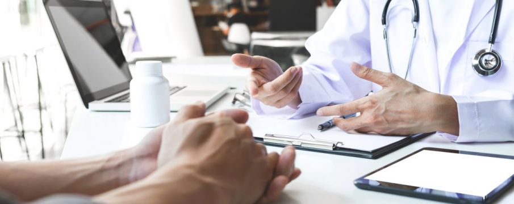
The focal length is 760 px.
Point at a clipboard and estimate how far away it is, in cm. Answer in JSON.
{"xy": [325, 139], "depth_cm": 106.6}
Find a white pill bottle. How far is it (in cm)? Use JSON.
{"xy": [149, 95], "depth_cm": 115.8}
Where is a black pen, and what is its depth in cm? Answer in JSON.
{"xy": [331, 122], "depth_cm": 115.6}
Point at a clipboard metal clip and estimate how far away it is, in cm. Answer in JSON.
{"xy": [302, 141], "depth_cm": 103.4}
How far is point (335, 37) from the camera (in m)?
1.49
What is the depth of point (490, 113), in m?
1.14
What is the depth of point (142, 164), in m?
0.83
